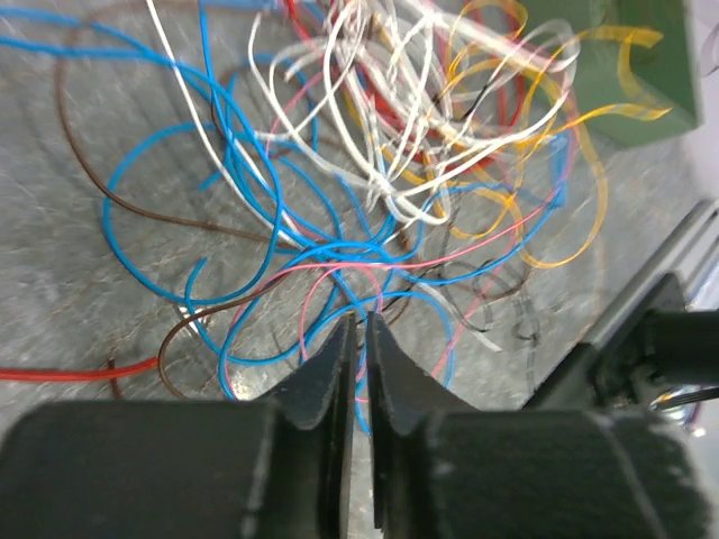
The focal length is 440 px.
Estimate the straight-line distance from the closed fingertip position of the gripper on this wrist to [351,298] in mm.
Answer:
64

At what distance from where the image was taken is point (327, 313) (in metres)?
0.209

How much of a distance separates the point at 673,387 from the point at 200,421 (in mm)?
453

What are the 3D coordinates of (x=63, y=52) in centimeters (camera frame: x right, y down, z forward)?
(-10.9, -7.9, 15.8)

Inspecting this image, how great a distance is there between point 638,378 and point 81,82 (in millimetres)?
415

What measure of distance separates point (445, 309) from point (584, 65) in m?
0.193

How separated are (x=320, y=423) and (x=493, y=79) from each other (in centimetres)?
31.1

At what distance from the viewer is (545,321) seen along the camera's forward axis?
1.022 ft

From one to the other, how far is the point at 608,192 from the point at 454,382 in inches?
10.14

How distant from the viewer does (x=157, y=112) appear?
174 millimetres

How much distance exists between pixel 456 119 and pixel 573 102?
118 mm

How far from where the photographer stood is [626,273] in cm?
39.6

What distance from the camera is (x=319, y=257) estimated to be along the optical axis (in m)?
0.206

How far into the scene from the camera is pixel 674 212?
48.1 centimetres

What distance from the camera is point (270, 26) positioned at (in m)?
0.206

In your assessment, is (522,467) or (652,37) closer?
(522,467)

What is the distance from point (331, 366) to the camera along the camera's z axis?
0.097 m

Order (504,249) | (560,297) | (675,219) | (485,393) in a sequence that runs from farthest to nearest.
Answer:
(675,219), (560,297), (504,249), (485,393)

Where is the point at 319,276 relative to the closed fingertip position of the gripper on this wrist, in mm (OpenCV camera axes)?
(-20, -16, 58)

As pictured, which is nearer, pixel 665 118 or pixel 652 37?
pixel 665 118

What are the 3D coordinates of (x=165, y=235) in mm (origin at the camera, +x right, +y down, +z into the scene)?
(-78, -14, 170)

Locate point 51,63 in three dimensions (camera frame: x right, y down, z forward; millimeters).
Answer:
(-112, -74, 155)

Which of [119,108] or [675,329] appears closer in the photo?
[119,108]

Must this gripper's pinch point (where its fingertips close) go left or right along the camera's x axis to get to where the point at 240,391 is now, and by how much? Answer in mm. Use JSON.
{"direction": "left", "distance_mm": 50}

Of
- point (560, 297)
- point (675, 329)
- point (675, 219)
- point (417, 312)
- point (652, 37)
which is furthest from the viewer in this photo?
point (675, 219)

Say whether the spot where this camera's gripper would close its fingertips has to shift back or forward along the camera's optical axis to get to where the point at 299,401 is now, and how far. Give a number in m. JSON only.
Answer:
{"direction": "back", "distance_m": 0.071}

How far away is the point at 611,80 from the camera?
304mm
